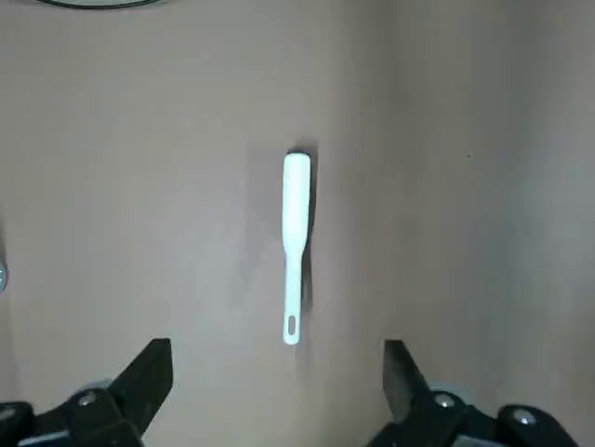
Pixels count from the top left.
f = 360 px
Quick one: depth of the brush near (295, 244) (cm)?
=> The camera is 54.0 centimeters from the brush near (295, 244).
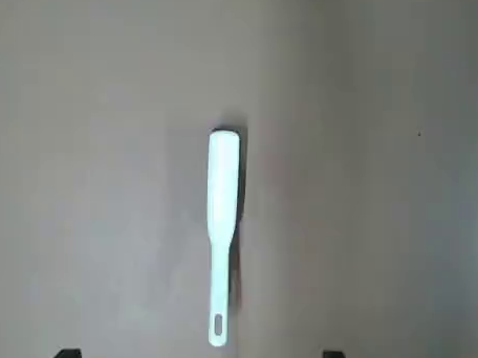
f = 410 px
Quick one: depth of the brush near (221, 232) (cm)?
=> The camera is 53.8 centimeters from the brush near (221, 232).
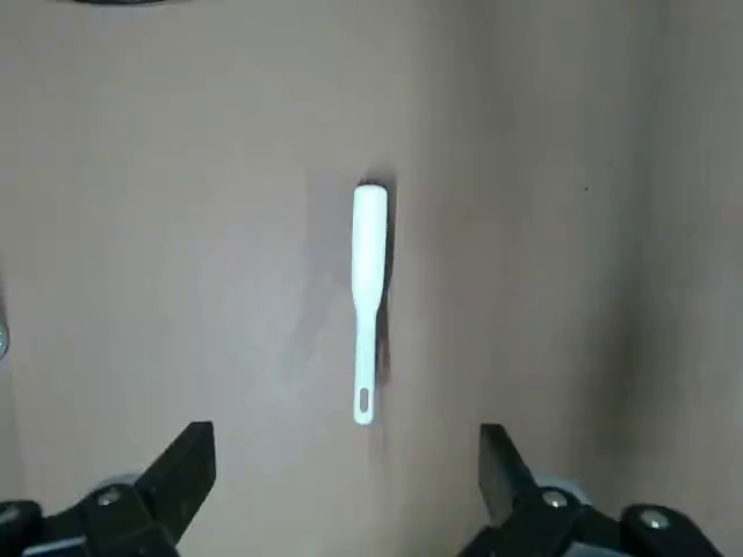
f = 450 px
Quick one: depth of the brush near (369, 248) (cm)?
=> The camera is 52.8 centimeters from the brush near (369, 248).
